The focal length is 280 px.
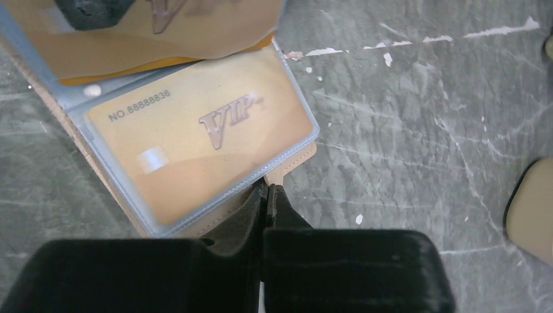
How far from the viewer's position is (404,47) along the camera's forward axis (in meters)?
0.19

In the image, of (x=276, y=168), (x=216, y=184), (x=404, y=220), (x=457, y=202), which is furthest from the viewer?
(x=457, y=202)

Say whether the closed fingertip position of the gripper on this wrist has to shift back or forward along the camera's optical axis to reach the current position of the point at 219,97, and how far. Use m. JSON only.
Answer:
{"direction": "back", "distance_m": 0.020}

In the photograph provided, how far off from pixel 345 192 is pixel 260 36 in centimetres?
11.8

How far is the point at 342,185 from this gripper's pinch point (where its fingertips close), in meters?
0.06

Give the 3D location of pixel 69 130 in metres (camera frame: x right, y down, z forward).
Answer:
(-0.081, -0.009, 0.108)

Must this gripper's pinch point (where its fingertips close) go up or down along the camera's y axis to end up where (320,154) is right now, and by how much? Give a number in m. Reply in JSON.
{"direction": "up", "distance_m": 0.019}

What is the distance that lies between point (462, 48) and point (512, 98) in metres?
0.09

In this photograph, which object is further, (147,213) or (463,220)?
(463,220)

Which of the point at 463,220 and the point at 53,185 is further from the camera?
the point at 463,220

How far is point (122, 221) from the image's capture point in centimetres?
13.9

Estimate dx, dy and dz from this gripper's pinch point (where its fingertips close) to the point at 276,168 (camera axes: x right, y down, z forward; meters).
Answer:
(0.003, -0.011, 0.006)

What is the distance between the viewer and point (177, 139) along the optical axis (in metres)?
0.12

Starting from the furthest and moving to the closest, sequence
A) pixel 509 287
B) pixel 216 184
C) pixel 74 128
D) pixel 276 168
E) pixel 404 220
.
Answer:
pixel 509 287, pixel 404 220, pixel 276 168, pixel 216 184, pixel 74 128

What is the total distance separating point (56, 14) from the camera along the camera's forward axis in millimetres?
82

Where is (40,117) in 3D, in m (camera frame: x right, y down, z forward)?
(-0.101, -0.016, 0.117)

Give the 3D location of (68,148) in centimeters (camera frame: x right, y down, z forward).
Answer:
(-9.4, -0.3, 12.4)

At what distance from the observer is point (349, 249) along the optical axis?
3.3 cm

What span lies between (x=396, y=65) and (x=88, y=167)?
18.9cm

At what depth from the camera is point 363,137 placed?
0.627 ft

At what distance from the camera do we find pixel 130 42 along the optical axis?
0.10 m

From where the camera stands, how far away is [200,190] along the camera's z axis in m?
0.13

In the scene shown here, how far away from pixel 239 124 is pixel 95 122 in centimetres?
5.8

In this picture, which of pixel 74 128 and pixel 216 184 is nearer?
pixel 74 128

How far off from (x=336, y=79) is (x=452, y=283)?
24.3cm

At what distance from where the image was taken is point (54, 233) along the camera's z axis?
0.419ft
